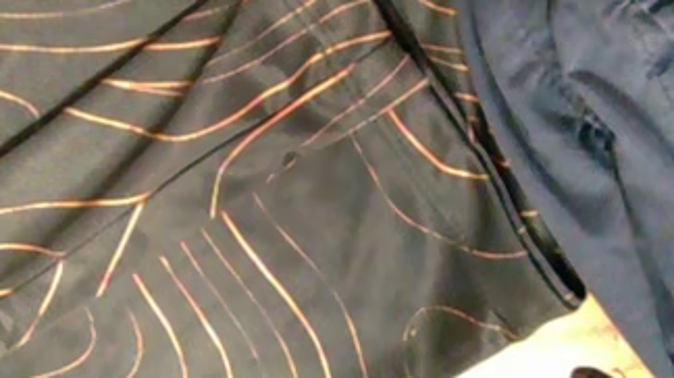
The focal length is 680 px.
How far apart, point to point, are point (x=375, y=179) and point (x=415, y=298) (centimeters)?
4.2
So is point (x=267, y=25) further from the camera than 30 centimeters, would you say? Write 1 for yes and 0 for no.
0
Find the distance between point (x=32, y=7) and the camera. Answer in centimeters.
18.2
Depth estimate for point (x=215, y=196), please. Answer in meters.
0.204
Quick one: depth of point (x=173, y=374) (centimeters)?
22.2
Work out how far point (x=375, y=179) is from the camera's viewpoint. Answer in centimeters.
20.6
